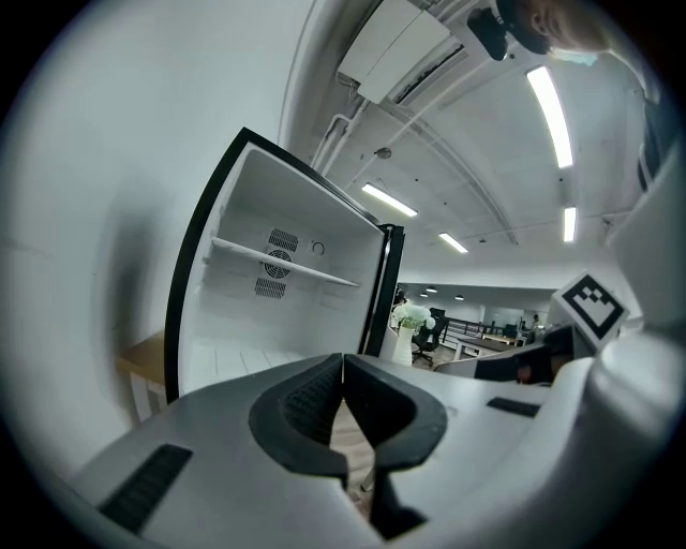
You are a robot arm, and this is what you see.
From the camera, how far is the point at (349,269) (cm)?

The depth is 49.0 cm.

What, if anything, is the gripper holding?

The gripper is not holding anything.

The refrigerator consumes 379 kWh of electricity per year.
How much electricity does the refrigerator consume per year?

The refrigerator consumes 379 kWh of electricity per year.

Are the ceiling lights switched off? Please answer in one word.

No

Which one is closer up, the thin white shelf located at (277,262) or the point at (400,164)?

Pretty sure it's the thin white shelf located at (277,262).

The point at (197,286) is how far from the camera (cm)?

It's 19.1 cm away.

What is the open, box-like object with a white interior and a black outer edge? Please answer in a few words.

A small open refrigerator

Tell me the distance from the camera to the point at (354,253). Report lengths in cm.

Roughly 49.1 cm.

